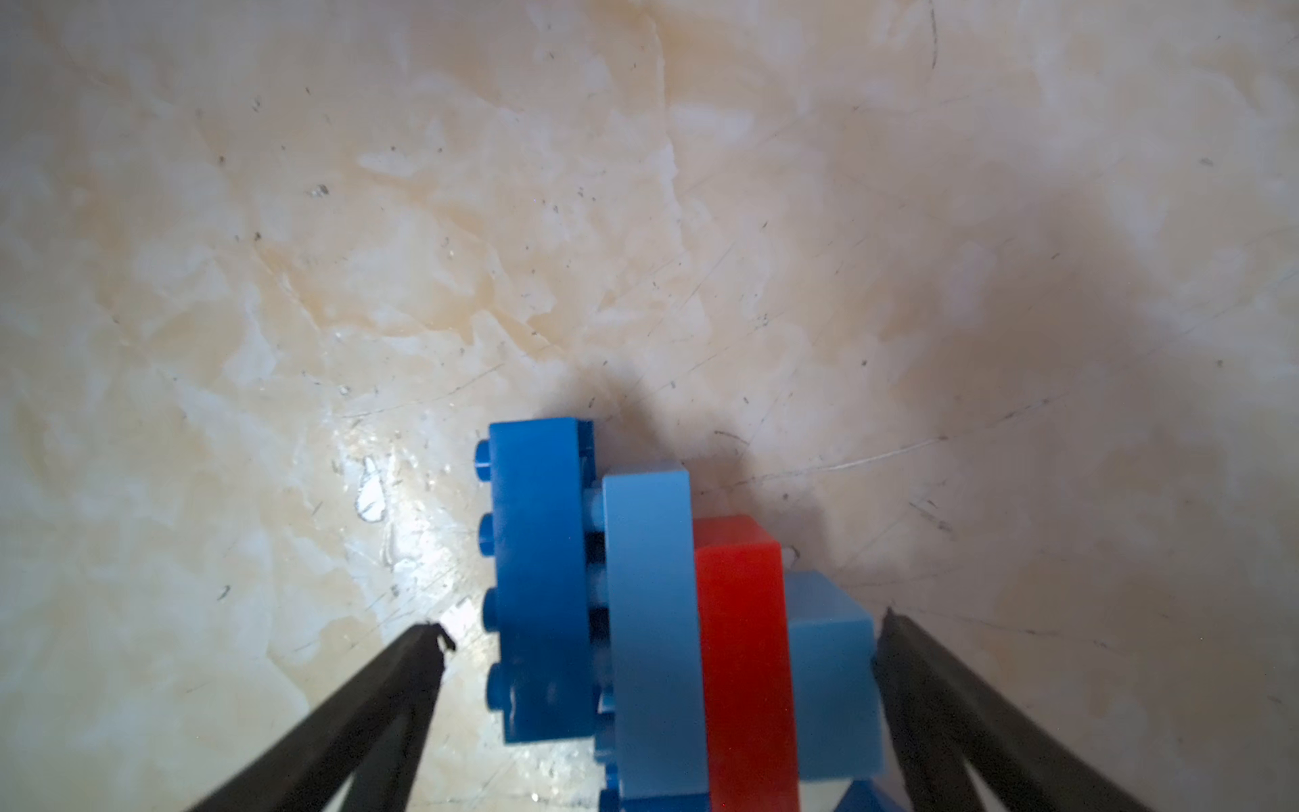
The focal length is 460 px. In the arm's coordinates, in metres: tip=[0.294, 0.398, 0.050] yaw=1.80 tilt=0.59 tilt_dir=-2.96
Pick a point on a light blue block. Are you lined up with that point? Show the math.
Light blue block: at (653, 597)
Spot straight below the gripper: (655, 654)
Error right in the image ~ 0.000 m
Error up in the image ~ 0.011 m
Image right, in the arm's axes = (cos(yaw), sin(yaw)) = (cos(1.80), sin(1.80)) = (-0.227, 0.974)
Image up, in the arm's axes = (-sin(yaw), cos(yaw)) = (-0.974, -0.227)
Move = error right * image right + error up * image up = 0.000 * (-0.227, 0.974) + 0.011 * (-0.974, -0.227) = (-0.011, -0.002) m
New position = tip + move = (0.294, 0.398) + (-0.011, -0.002) = (0.283, 0.396) m
Distance to move = sqrt((-0.011)**2 + (-0.002)**2) = 0.011 m
Lined up (within 0.02 m)? 0.011 < 0.02, so yes
